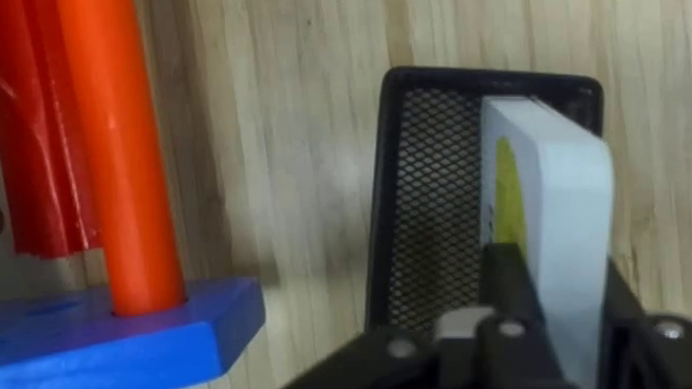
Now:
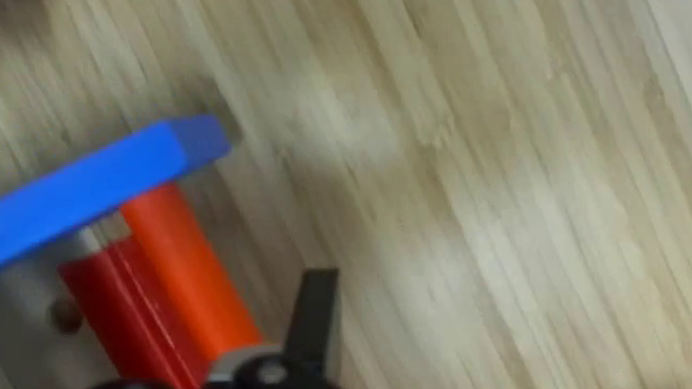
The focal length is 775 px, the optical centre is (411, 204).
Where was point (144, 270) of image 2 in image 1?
out of view
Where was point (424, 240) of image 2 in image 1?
out of view
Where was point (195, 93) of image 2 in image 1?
out of view
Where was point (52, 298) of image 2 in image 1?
out of view
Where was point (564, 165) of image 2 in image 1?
out of view
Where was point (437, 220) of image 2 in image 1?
out of view
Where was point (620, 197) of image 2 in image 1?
out of view
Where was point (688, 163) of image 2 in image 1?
out of view
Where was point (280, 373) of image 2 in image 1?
on the gripper
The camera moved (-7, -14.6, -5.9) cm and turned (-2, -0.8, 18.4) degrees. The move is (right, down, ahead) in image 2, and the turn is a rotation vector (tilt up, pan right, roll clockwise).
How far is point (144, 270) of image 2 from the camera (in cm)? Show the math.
In image 1: out of view, so can't triangulate
Depth ≈ 30.4 cm
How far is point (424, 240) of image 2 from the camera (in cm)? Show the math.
In image 1: out of view, so can't triangulate
Depth ≈ 31.4 cm
